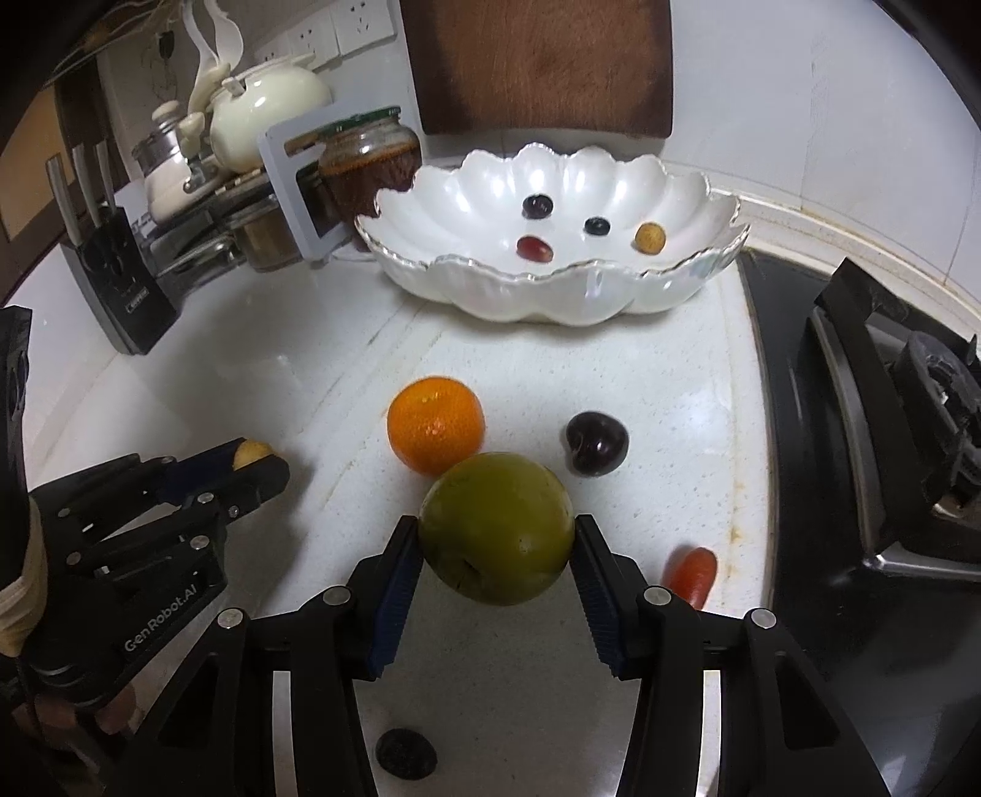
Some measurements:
(1) Farther one, the white scalloped bowl at pixel (687,203) or the dark plum at pixel (596,443)?
Solution: white scalloped bowl
(2) Depth reading at the small red fruit at pixel (691,574), in inches?
Solution: 4.8
(3) Ignore everything else; how wide is the dark plum at pixel (596,443), in inches?
Solution: 1.1
(4) How far is the large green fruit at pixel (498,528) from where the picture was taken, in inches?
Solution: 3.8
